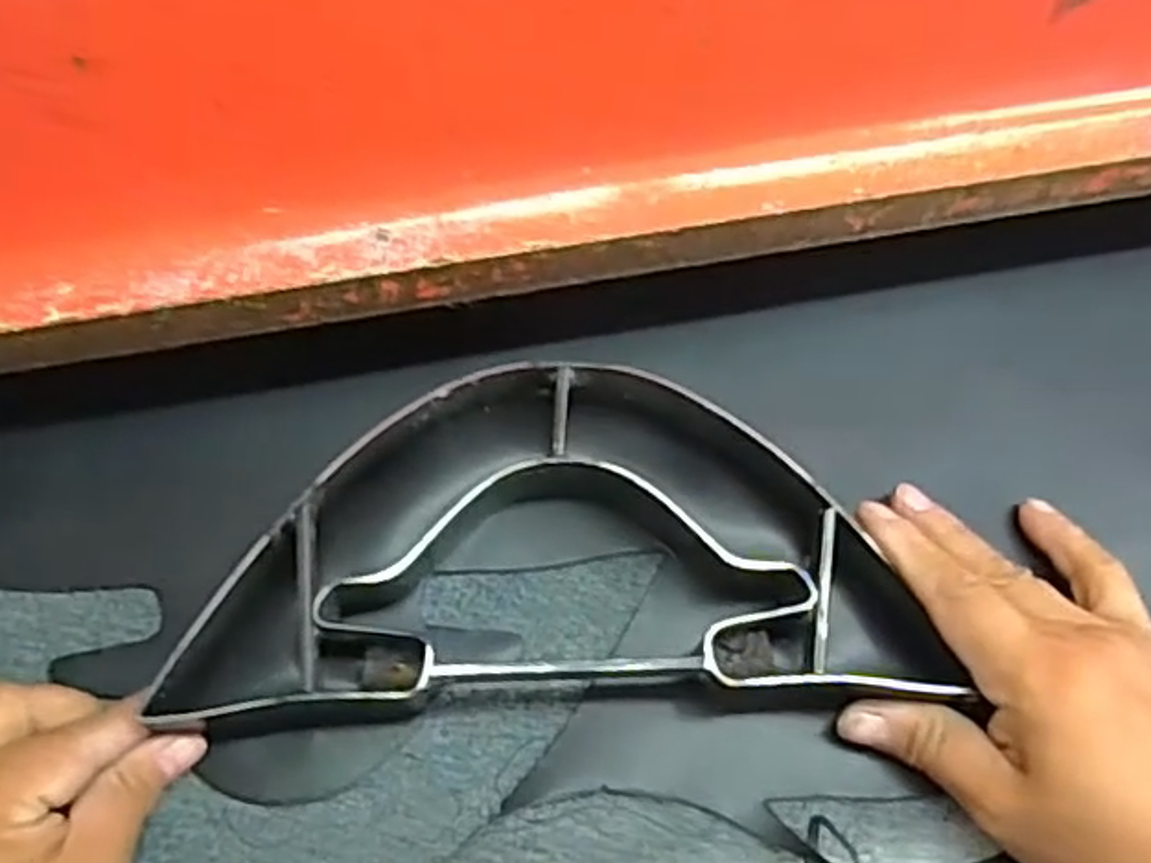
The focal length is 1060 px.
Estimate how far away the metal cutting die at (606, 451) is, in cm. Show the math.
Edge pixels: (143, 716), (969, 686)
Real size ≈ 28.5 cm
Apparent size = √((969 − 143)² + (716 − 686)²) = 827 px
Distance = focal length × real size / apparent size = 1060 × 28.5 / 827 = 36.5 cm
